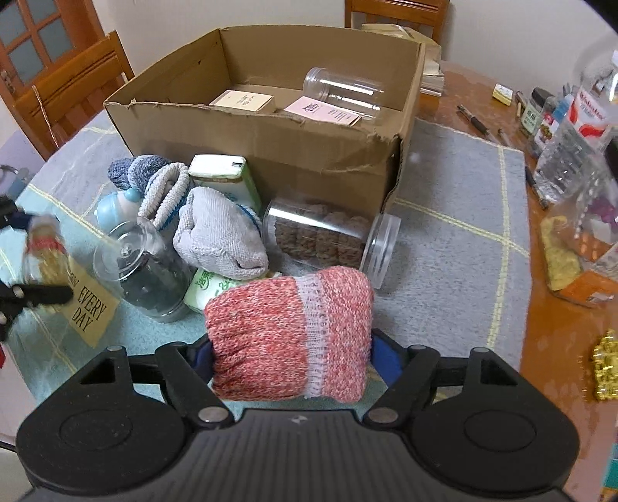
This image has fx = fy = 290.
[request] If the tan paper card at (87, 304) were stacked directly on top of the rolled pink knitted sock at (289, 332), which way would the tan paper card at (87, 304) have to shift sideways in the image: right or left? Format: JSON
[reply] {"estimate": "right"}
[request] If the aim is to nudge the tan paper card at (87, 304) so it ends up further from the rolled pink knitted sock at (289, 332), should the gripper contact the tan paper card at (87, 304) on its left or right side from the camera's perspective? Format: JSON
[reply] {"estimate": "right"}
